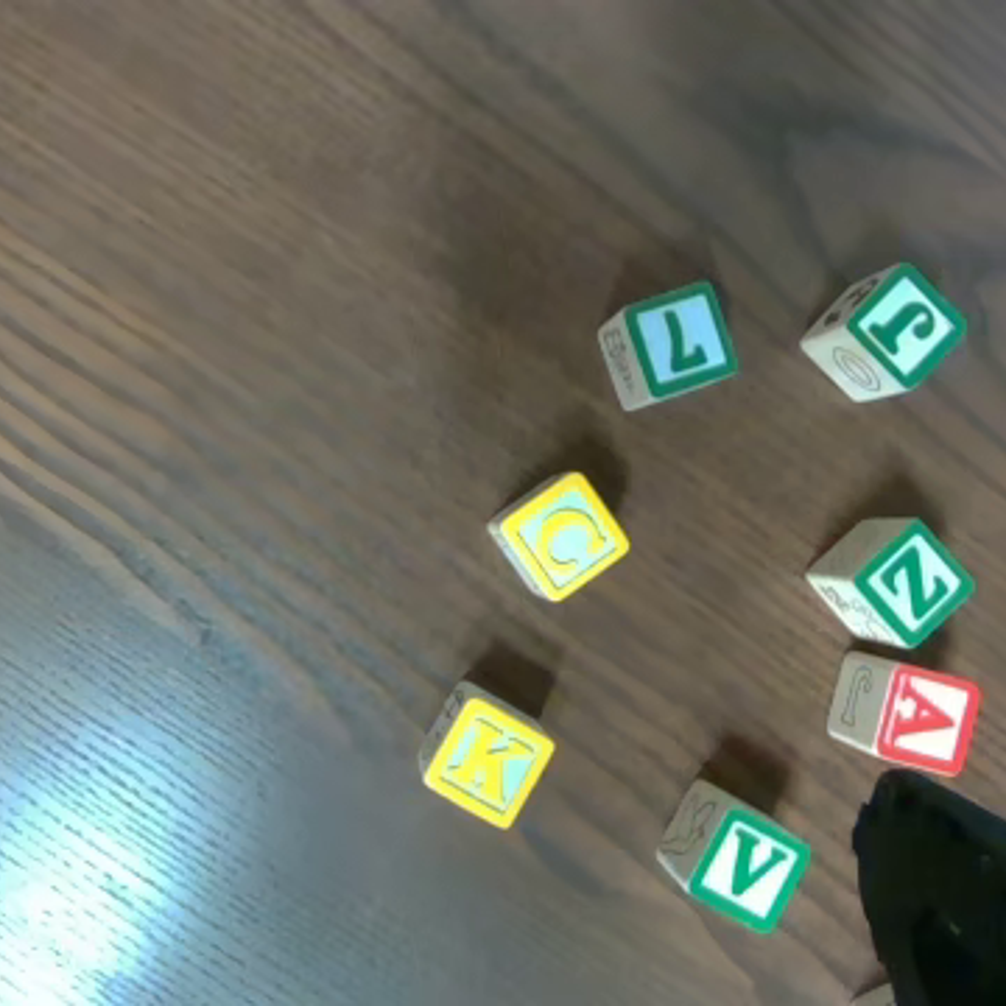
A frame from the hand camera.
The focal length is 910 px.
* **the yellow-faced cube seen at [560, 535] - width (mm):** 33
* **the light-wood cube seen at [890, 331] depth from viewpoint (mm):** 285
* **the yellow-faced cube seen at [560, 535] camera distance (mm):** 275
